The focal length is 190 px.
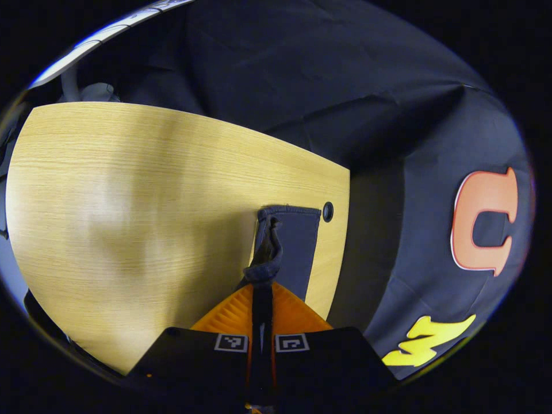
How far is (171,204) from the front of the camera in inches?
8.02

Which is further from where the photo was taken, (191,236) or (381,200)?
(381,200)

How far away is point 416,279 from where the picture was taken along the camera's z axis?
0.328 meters

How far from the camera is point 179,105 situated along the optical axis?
0.579 metres

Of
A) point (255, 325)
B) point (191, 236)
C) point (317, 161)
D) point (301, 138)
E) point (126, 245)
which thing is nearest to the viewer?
point (255, 325)

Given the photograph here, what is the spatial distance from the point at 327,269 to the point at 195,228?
407 millimetres

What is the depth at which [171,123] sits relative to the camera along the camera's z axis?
7.31 inches

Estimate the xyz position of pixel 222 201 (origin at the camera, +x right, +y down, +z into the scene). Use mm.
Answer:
(-77, -9, 254)

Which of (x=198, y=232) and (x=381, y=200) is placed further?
(x=381, y=200)

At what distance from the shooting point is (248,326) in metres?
0.079

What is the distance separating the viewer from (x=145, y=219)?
0.181 metres

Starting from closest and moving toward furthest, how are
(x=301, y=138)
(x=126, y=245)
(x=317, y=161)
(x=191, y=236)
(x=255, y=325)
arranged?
(x=255, y=325), (x=126, y=245), (x=191, y=236), (x=317, y=161), (x=301, y=138)

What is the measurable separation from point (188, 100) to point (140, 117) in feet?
1.941

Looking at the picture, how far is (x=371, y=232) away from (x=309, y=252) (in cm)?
20.6

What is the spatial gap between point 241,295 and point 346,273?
50.1cm

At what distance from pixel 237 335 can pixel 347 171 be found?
21.39 inches

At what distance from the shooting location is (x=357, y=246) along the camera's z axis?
1.647 ft

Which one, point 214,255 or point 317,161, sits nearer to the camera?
point 214,255

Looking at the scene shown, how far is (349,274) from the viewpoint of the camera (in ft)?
1.656

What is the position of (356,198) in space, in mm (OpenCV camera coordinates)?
(243, -31, 520)

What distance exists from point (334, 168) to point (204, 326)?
1.552 ft

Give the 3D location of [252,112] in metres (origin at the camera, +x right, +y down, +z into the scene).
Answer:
(-0.080, -0.387, 0.582)

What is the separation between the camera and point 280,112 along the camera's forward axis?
55.9cm
